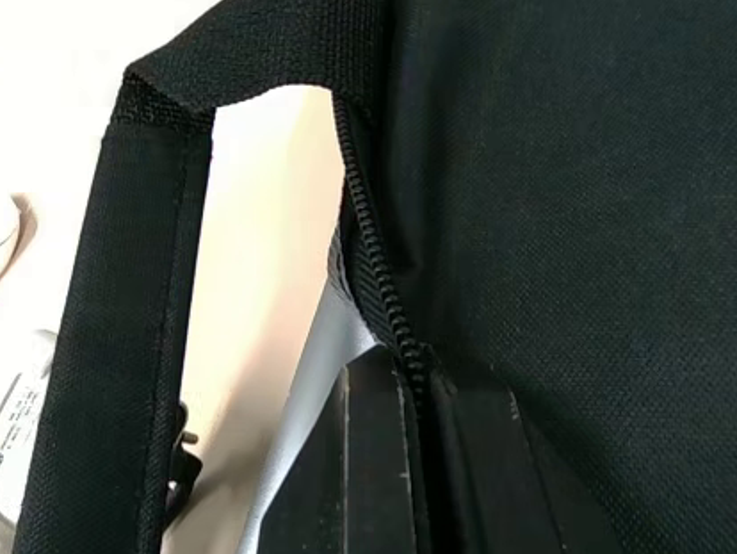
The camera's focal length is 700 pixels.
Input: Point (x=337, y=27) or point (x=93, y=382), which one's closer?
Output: point (x=93, y=382)
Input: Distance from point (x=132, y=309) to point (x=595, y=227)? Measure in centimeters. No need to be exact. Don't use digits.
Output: seven centimetres
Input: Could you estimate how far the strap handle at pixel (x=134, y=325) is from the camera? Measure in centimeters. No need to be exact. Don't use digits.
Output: ten centimetres
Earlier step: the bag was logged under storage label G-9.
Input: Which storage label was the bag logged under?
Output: Label G-9
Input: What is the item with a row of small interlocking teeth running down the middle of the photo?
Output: It is a black zipper.
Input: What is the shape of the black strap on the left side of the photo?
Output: It is a long, flat band that bends over at the top.
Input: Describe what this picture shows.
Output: A close-up of a black fabric bag with a zipper and a strap, with dark gripper fingers at the bottom edge and a pale surface behind.
